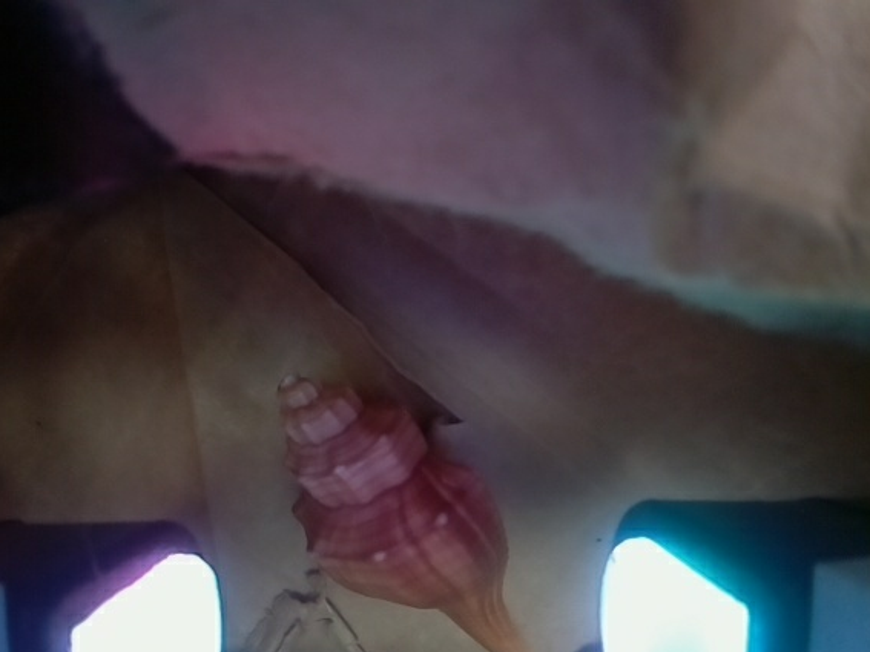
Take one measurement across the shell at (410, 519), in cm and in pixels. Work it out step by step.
Actual span ~ 2.7 cm
Opposite edges: (370, 596), (442, 459)
Span in pixels = sqrt((442 - 370)**2 + (596 - 459)**2) = 155 px
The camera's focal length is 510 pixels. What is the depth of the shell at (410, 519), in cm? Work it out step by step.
Depth = focal length * actual span / span in pixels = 510 * 2.7 / 155 = 8.9 cm
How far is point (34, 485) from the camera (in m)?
0.11
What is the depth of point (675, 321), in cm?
10.3
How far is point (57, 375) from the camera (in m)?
0.11
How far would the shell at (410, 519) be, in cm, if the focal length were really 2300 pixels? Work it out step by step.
Depth = focal length * actual span / span in pixels = 2300 * 2.7 / 155 = 40.1 cm
